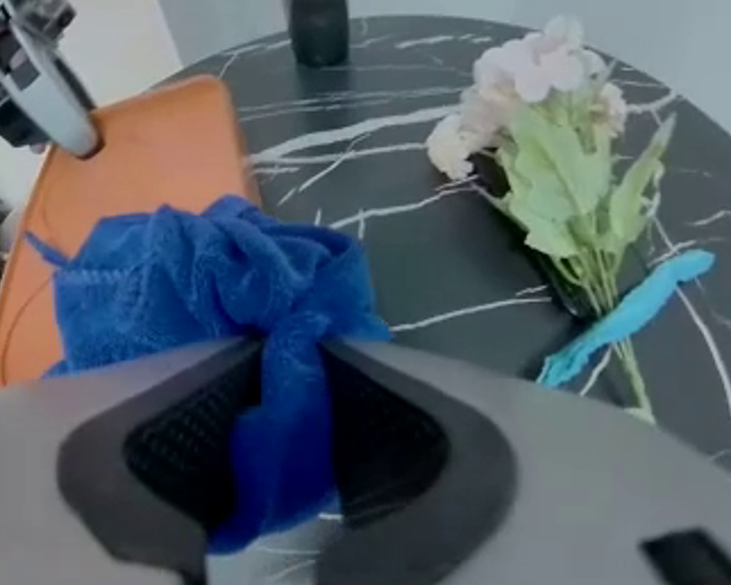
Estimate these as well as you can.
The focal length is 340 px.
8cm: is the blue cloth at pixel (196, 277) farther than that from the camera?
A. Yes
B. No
A.
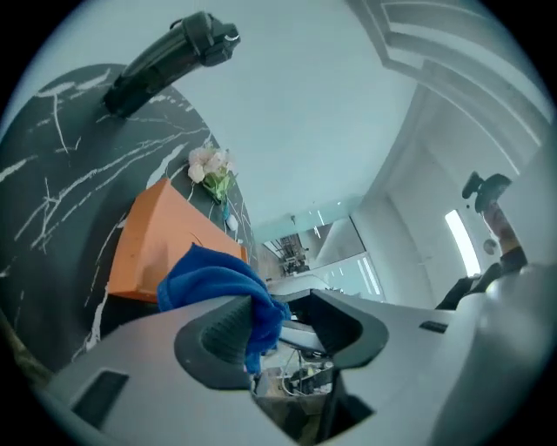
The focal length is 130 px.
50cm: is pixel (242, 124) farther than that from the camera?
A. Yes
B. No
A.
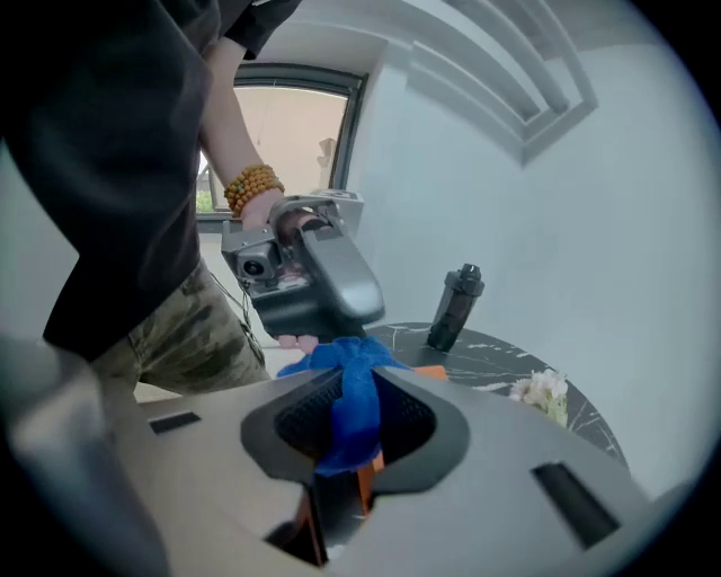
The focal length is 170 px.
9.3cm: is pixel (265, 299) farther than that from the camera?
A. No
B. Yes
B.
